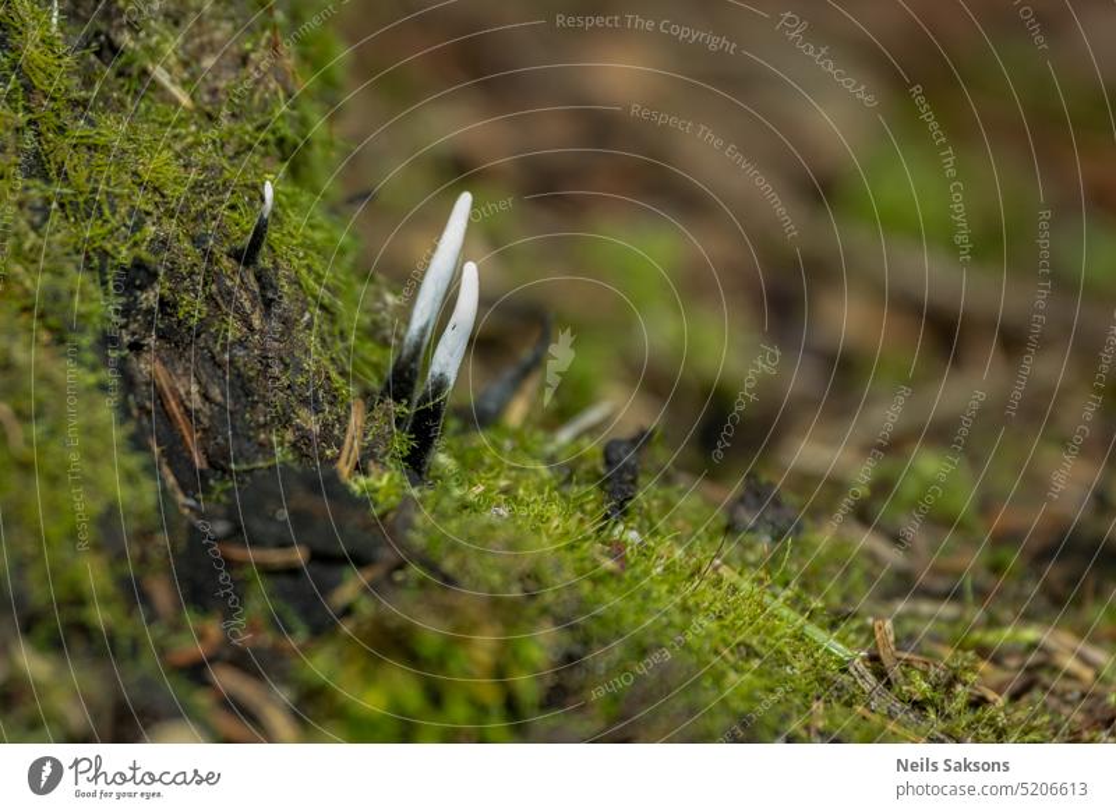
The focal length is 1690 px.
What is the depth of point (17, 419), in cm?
19.0
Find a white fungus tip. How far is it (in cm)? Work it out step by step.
Pixel: (438, 274)
Edges: (413, 346), (468, 193)
Span in the image = √((468 - 413)² + (346 - 193)²) = 163 px
Actual span ≈ 2.0 cm
Distance from the camera = focal length × actual span / span in the image = 1690 × 2.0 / 163 = 20.7 cm
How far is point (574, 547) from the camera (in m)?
0.203
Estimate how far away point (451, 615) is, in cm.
19.4
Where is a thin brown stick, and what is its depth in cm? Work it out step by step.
Pixel: (177, 412)
Edges: (155, 359), (202, 468)
Span in the image = √((202 - 155)² + (468 - 359)²) = 119 px
Actual span ≈ 1.4 cm
Distance from the camera = focal length × actual span / span in the image = 1690 × 1.4 / 119 = 19.9 cm
